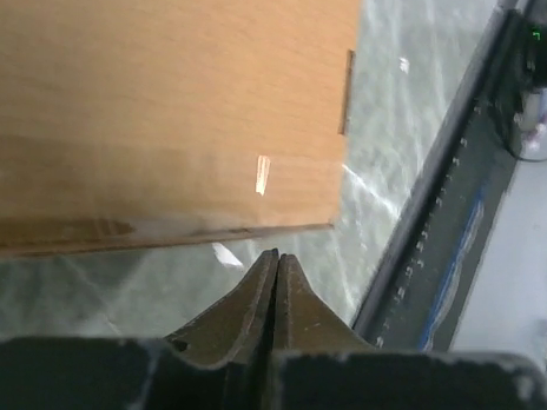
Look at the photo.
line length the spot at (x=461, y=114) to the spot at (x=483, y=72) (cm): 5.8
the spot at (x=169, y=324) range from camera (cm): 18.5
depth to the spot at (x=200, y=289) (cm): 19.5
farther from lens, the spot at (x=483, y=72) or the spot at (x=202, y=335): spot at (x=483, y=72)
the spot at (x=461, y=114) depth estimate (cm): 37.1
the spot at (x=493, y=78) distance from lens (cm): 40.6
the spot at (x=413, y=321) range from camera (cm): 34.0
